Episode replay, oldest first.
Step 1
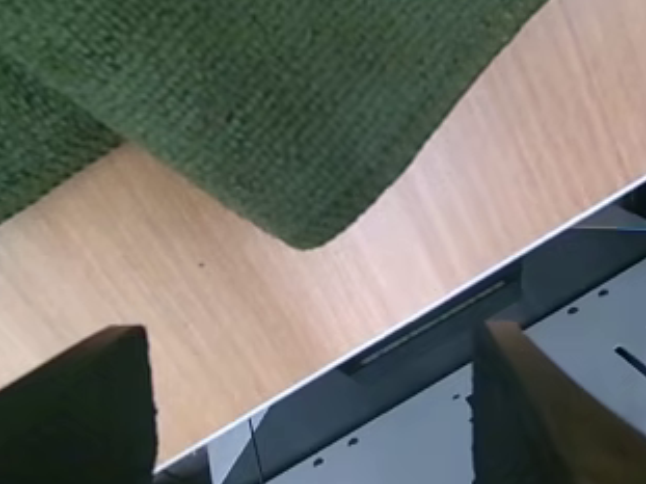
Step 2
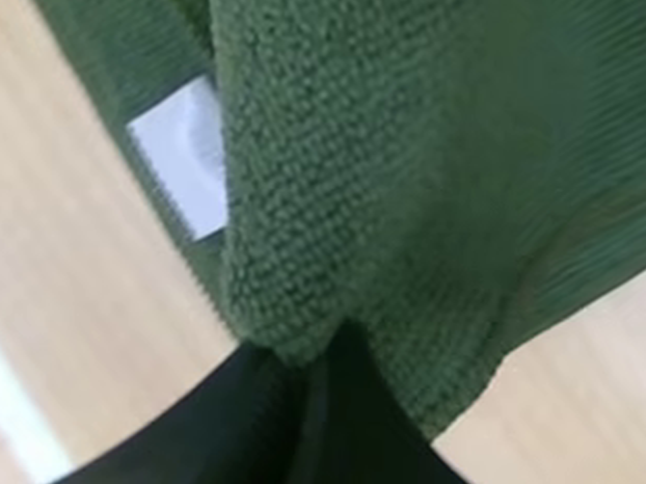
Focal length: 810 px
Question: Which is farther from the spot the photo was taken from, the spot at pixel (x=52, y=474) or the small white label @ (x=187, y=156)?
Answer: It would be the spot at pixel (x=52, y=474).

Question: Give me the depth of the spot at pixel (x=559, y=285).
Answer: The spot at pixel (x=559, y=285) sits about 18 cm away.

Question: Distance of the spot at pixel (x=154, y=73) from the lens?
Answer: Roughly 19 cm.

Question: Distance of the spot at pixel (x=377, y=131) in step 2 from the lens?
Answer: Its depth is about 11 cm.

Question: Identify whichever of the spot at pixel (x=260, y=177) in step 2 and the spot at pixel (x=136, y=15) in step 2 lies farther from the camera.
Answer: The spot at pixel (x=136, y=15) in step 2, it's more distant.

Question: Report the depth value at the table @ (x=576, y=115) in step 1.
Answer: Roughly 18 cm from the viewpoint.

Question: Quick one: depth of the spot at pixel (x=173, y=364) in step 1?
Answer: Estimated at 17 cm.

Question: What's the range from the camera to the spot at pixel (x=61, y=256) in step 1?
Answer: Close to 16 cm.

